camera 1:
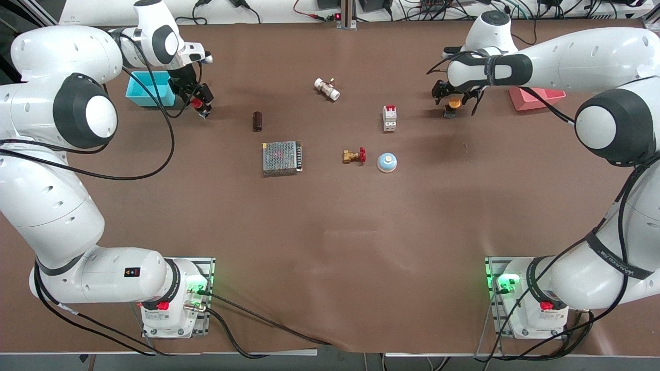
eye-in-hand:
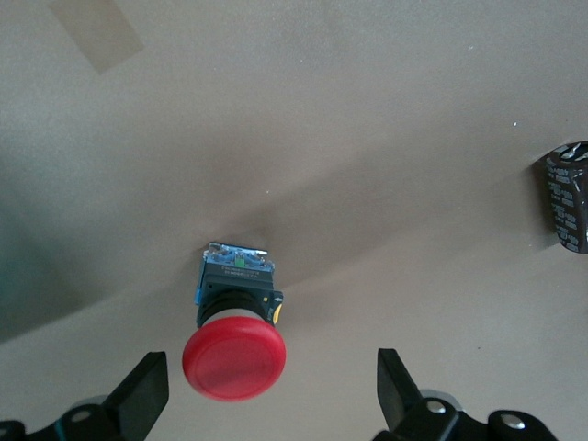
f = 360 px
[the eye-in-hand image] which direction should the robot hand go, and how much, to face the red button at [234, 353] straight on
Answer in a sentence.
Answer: Go 0.012 m left and 0.019 m up.
